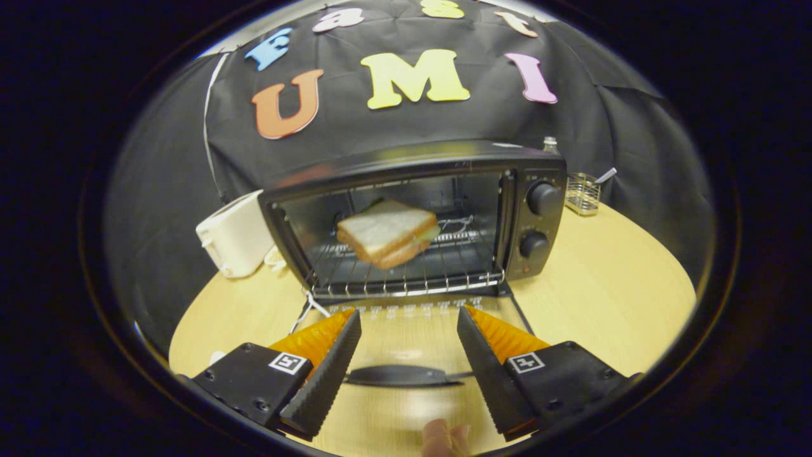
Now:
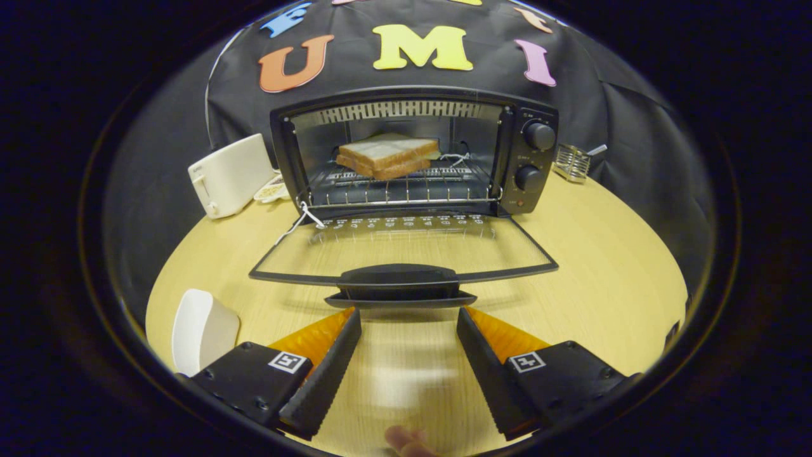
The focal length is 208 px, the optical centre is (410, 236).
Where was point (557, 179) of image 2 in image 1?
[568, 215]
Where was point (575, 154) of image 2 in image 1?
[584, 185]
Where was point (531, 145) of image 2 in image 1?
[536, 212]
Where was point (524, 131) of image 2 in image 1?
[527, 198]
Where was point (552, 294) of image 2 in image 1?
hidden
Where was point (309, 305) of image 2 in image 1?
hidden
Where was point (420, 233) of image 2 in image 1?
[427, 308]
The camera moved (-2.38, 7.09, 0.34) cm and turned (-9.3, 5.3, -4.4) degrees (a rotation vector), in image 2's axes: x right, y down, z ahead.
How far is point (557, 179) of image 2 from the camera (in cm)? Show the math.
Match in image 1: (568, 215)
Lens distortion: too large to triangulate
Depth ≈ 42.5 cm
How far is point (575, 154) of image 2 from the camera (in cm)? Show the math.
Match in image 1: (584, 185)
Lens distortion: too large to triangulate
Depth ≈ 38.5 cm
